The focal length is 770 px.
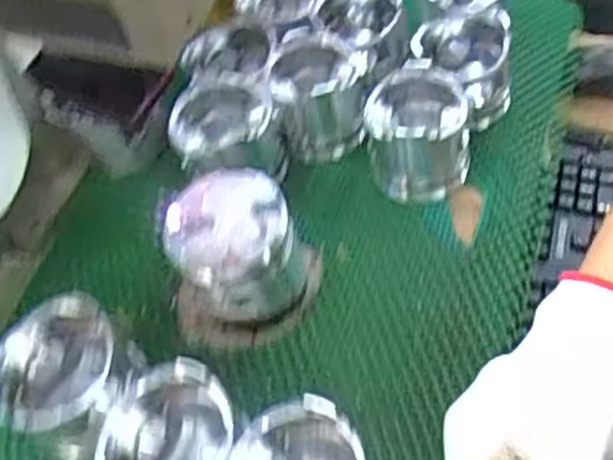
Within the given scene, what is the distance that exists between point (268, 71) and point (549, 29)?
1.050 feet

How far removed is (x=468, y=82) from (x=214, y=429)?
368mm

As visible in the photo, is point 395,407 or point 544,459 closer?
point 544,459

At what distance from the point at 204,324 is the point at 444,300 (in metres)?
0.202

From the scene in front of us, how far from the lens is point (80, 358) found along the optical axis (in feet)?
2.200

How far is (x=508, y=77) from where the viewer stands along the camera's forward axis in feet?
2.500

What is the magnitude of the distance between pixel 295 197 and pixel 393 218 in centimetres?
9.7

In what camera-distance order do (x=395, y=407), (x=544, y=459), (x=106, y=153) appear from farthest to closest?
(x=106, y=153), (x=395, y=407), (x=544, y=459)

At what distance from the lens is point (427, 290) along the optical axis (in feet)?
2.140

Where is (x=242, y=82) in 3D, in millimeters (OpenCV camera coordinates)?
(-59, -140, 733)

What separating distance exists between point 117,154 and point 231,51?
149mm

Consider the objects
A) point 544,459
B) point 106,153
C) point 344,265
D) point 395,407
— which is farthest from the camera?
point 106,153

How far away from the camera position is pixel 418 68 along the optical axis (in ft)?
2.263

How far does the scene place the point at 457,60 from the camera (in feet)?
2.502

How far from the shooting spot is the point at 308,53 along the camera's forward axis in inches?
29.46

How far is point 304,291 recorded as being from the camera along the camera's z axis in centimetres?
67.3

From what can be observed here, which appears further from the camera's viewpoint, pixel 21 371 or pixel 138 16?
pixel 21 371

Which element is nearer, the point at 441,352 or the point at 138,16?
the point at 138,16

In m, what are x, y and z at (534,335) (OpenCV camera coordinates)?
(0.106, 0.049, 0.357)

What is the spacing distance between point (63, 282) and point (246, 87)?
25.3cm

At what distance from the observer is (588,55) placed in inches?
32.22

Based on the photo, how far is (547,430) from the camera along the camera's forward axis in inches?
12.73

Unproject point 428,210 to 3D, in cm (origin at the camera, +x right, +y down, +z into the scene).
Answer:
(11.1, -1.8, 69.5)
